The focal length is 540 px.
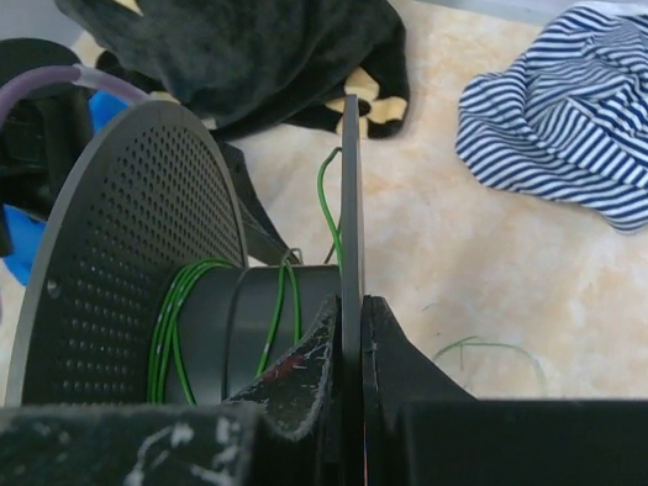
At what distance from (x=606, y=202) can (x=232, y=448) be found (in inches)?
19.31

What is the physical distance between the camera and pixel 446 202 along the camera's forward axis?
53.8 centimetres

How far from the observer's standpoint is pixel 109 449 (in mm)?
33

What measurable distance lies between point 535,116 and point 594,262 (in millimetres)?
151

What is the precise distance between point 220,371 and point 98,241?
0.052m

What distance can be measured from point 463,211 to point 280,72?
0.817 ft

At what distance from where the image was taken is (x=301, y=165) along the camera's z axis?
0.617 m

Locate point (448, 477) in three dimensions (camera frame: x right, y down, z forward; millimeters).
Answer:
(7, 14, 31)

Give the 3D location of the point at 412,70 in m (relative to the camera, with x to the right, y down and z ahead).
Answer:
(0.104, -0.201, 0.610)

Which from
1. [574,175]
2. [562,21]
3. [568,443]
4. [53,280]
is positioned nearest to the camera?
[568,443]

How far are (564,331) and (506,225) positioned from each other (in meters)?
0.114

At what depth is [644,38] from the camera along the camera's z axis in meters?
0.515

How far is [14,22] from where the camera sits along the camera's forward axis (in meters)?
0.817

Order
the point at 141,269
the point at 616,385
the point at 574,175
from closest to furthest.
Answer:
the point at 141,269 < the point at 616,385 < the point at 574,175

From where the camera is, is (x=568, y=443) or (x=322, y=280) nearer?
(x=568, y=443)

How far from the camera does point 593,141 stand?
0.453 metres

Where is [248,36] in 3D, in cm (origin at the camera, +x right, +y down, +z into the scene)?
(-7.5, -20.9, 54.3)

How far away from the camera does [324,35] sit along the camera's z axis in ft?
1.870

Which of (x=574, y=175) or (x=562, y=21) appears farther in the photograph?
(x=562, y=21)

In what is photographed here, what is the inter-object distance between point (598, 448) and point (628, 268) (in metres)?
0.495

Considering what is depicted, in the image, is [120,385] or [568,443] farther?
[120,385]

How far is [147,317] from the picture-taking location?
0.551 feet

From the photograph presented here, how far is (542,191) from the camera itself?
473mm
